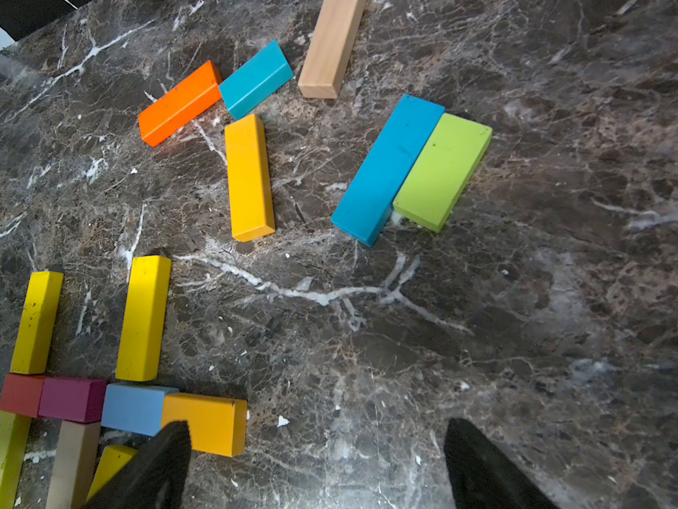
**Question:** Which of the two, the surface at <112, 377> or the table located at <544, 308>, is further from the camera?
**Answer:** The surface at <112, 377>.

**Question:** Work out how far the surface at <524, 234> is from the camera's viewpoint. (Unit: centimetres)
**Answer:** 18.2 cm.

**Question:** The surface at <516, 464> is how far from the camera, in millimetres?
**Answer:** 160 mm.

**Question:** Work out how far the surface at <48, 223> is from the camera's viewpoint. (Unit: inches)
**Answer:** 12.4 in.

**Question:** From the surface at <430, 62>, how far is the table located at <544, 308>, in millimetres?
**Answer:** 165 mm.

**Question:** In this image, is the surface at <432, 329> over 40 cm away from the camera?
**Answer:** Nope.

